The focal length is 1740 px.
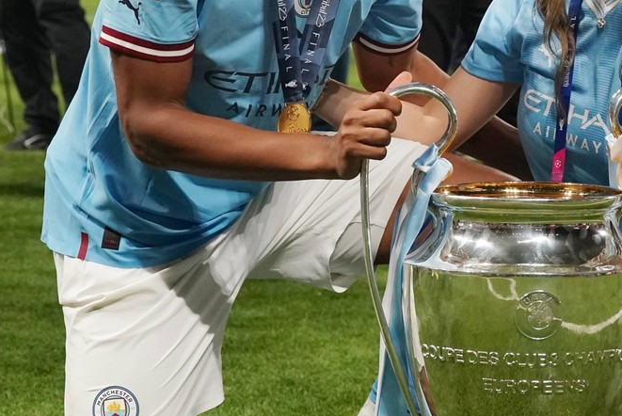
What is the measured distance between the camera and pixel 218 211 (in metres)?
2.55

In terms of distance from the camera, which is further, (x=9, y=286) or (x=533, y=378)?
(x=9, y=286)

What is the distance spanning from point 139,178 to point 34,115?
5458 mm

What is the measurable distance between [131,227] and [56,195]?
0.46ft

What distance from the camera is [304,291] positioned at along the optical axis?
4.57 metres

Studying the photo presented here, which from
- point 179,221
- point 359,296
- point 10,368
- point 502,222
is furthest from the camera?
point 359,296

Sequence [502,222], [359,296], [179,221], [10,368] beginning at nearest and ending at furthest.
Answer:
[502,222] < [179,221] < [10,368] < [359,296]

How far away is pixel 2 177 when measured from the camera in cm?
693

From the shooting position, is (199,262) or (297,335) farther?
(297,335)

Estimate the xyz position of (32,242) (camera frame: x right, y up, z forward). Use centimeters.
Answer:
(-84, -10, 540)

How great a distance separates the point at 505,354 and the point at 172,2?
63 centimetres

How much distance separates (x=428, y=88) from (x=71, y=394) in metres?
0.76

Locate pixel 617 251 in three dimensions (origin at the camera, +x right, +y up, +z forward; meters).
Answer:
(0.39, -0.06, 2.17)

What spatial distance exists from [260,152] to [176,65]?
19cm

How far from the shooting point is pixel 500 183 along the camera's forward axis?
2.33 metres

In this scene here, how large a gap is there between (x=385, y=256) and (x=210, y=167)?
1.77 feet

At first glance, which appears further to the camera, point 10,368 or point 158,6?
point 10,368

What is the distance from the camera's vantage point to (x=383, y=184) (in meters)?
2.67

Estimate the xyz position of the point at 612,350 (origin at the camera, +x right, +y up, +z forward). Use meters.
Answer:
(0.38, -0.18, 2.16)

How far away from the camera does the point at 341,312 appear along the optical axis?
4.28 m

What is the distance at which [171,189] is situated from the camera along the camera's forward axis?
2.49 metres

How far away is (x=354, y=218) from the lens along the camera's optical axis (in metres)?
2.70

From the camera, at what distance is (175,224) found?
2520 mm
